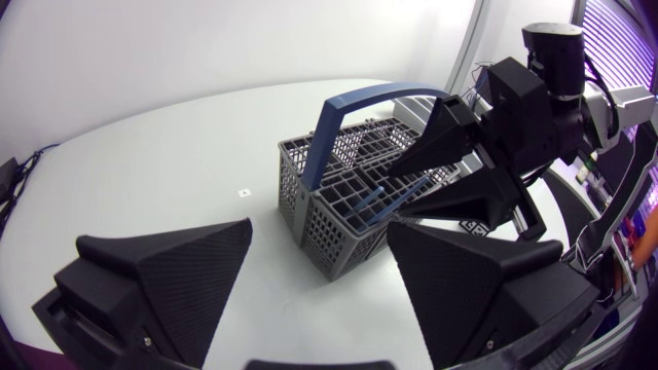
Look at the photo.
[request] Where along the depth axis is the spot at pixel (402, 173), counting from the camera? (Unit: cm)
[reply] Approximately 20.0 cm.
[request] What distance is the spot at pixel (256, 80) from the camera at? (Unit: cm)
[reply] 65.2 cm or so.
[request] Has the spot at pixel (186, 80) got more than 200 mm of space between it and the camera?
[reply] Yes.
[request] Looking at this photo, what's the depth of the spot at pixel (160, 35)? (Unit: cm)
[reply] 39.9 cm.
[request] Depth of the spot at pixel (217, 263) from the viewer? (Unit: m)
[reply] Around 0.072 m.
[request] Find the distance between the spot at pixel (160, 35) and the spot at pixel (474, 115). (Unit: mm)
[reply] It comes to 631 mm.
